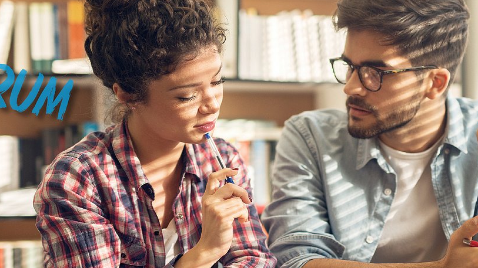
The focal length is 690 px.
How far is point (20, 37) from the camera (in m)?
2.211
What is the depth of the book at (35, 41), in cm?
220.1
